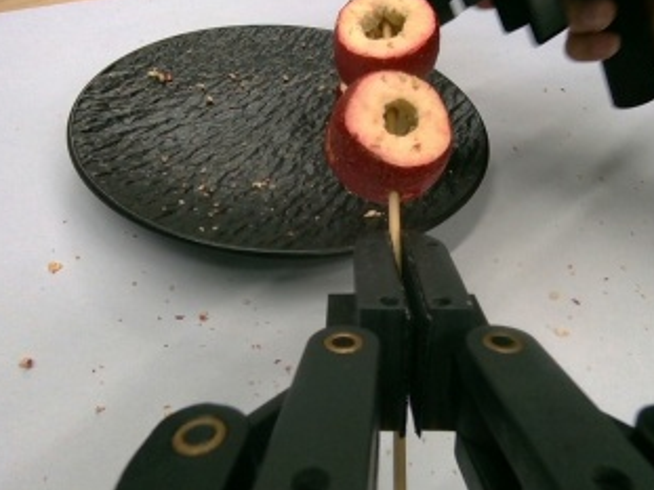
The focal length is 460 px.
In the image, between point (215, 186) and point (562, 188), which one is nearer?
point (215, 186)

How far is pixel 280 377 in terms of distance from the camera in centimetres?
16.1

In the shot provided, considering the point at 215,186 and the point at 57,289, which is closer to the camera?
the point at 57,289

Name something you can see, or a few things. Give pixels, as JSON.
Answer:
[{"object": "thin wooden skewer", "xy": [392, 215]}]

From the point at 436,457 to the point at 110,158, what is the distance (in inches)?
6.99

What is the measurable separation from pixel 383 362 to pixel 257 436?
2.5cm

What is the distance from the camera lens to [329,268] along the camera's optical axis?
19.6cm

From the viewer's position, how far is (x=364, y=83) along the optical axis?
0.290 ft

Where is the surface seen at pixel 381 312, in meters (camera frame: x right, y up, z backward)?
(0.009, -0.011, -0.077)

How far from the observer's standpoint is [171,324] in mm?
172

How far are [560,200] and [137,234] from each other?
0.212 m

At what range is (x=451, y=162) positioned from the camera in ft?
0.733

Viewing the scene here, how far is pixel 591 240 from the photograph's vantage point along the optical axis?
0.722 ft

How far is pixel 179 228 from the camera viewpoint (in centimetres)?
17.5

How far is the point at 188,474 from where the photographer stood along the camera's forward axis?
51 millimetres

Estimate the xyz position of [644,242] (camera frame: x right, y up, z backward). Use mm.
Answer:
(160, 1, -221)

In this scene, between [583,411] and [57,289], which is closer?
[583,411]

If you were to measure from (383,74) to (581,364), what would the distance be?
14.5cm
